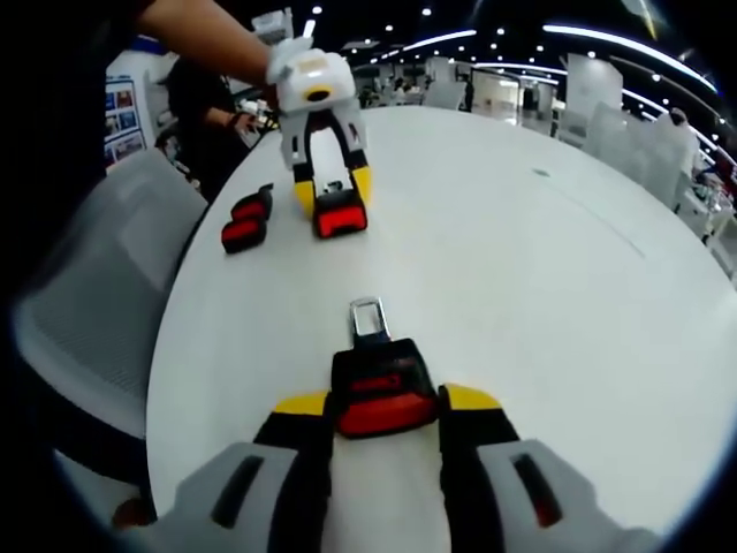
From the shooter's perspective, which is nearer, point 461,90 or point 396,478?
point 396,478

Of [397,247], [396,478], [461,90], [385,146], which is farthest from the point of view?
[461,90]

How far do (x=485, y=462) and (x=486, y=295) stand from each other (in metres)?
0.140

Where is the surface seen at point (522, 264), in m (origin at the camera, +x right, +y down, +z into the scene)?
(0.131, -0.017, 0.191)

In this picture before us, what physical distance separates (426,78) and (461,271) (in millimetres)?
6218

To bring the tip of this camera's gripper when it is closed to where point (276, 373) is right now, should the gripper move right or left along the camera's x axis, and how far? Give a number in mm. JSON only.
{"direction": "left", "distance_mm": 69}

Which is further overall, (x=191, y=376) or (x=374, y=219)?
(x=374, y=219)

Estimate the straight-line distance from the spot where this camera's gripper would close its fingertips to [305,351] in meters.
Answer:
0.060

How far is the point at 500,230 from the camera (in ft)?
0.750

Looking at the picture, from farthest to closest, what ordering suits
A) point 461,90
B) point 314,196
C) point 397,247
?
point 461,90 → point 314,196 → point 397,247

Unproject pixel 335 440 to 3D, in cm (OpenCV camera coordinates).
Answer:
(-2.2, 8.5, 11.0)

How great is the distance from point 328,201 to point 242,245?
0.109 metres

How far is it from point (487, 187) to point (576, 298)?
0.213 metres

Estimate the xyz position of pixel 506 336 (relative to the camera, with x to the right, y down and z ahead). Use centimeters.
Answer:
(8.7, 3.6, 14.5)

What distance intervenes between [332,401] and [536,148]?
0.780 meters

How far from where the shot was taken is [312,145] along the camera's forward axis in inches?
23.71

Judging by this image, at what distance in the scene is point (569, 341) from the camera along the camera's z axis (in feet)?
0.434

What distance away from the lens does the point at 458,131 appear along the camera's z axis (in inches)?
24.09

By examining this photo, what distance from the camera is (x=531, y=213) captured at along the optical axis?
0.251 meters

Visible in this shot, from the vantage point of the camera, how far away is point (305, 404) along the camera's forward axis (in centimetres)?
8.9

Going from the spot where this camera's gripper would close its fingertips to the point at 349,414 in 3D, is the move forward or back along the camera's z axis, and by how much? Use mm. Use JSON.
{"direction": "back", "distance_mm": 30}

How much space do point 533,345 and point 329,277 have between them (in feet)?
0.544

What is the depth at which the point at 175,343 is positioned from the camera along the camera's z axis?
0.526 ft

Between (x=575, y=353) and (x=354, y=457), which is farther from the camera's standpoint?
(x=575, y=353)

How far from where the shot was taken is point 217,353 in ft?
0.504

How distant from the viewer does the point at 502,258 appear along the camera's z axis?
0.198 meters

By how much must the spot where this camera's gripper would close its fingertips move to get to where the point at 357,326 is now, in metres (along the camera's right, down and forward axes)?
(-0.017, -0.033, 0.033)
